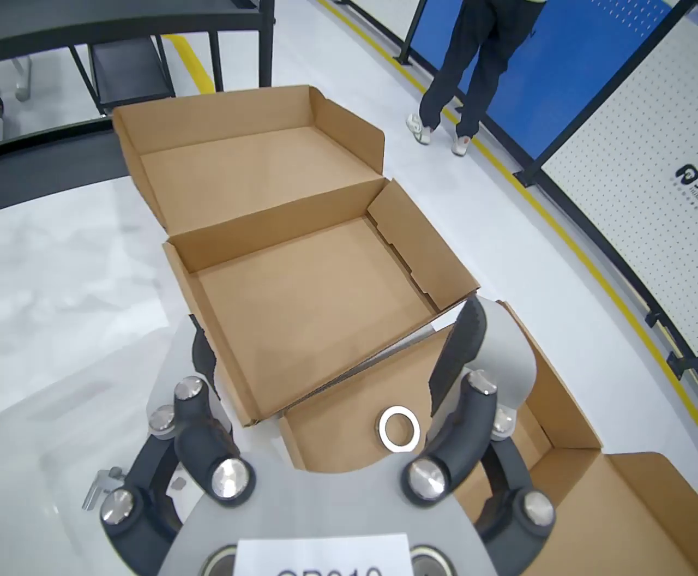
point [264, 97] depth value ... 42.2 centimeters
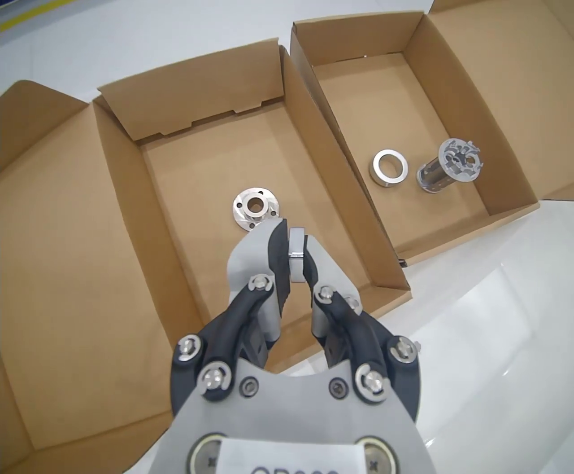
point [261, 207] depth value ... 26.7 centimeters
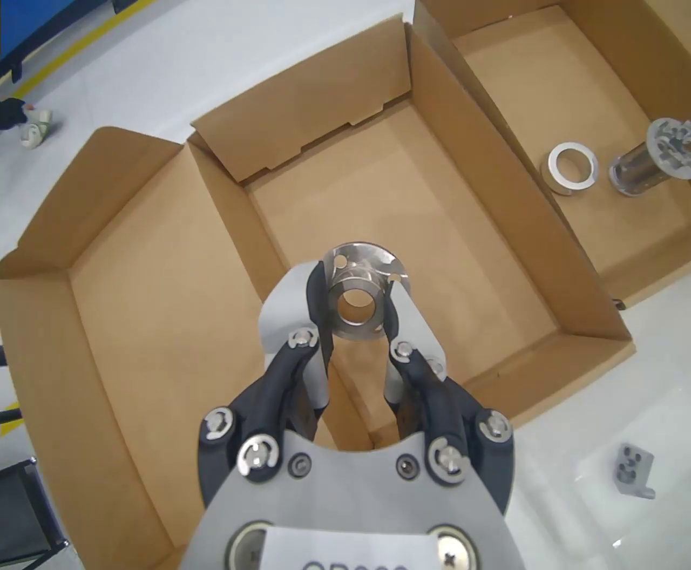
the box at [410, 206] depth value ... 24.9 centimeters
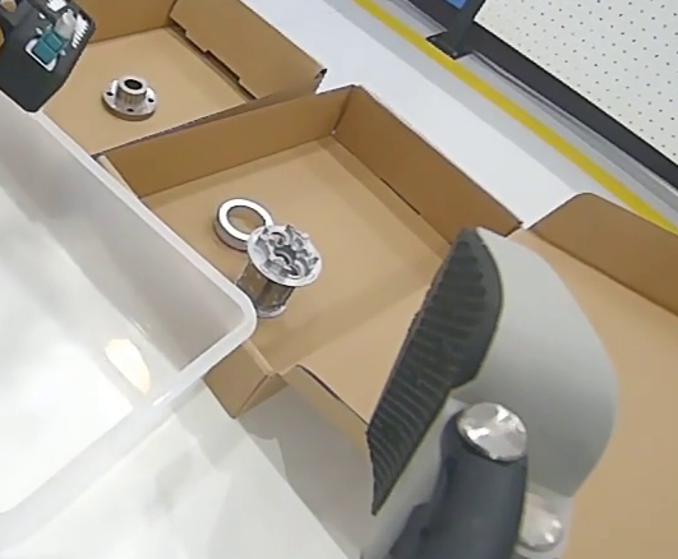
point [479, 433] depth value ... 8.7 centimeters
